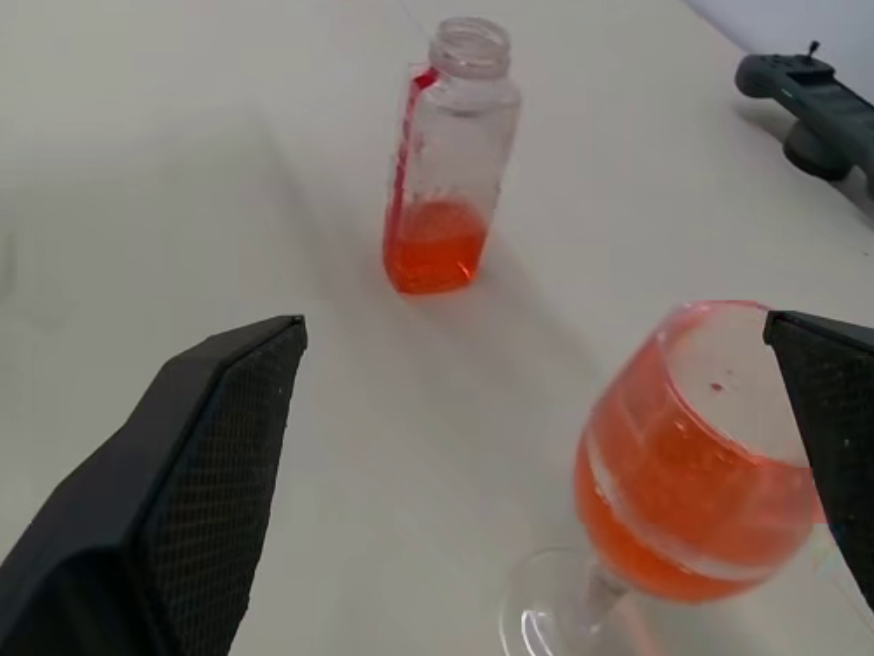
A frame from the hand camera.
Along the camera's viewing axis, the drink near x=688, y=489 is 16.7 cm out.
The depth of the bottle near x=442, y=175 is 34.6 cm.
Measured along its longest side, the bottle near x=442, y=175 is about 15.6 cm.
Width-wise, the bottle near x=442, y=175 comes in at 5.7 cm.
